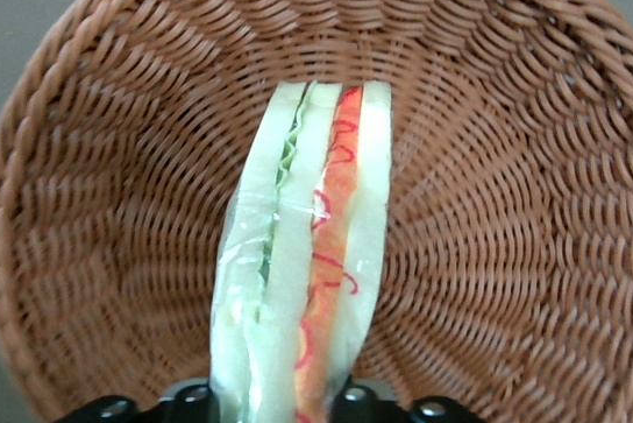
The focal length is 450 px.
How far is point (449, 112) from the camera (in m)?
0.210
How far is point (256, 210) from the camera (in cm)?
14.6
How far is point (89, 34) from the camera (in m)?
0.162
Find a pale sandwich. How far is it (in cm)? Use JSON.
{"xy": [298, 315], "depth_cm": 13.2}
